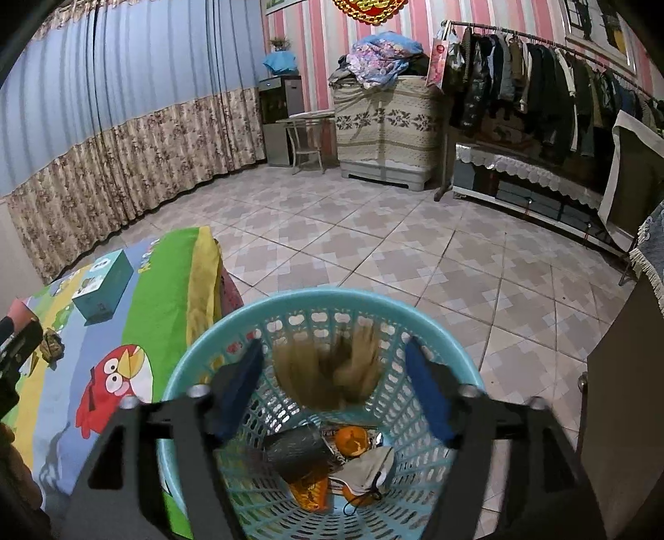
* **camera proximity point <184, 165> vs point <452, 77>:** point <452, 77>
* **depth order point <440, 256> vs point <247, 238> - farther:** point <247, 238>
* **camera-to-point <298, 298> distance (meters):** 0.24
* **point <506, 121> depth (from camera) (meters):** 1.32
